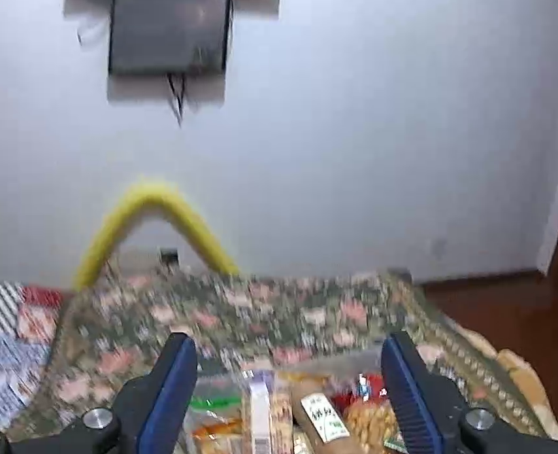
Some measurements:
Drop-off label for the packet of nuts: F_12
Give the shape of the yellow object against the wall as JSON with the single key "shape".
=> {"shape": "arch"}
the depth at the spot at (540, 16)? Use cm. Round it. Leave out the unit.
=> 149
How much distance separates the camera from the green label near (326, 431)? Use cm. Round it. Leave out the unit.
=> 32
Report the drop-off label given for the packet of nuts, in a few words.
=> F_12
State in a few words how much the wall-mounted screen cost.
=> Can't tell from the photo.
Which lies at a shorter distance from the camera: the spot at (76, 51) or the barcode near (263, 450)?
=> barcode near (263, 450)
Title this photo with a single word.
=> Snacks
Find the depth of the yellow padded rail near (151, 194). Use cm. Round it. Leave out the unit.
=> 139
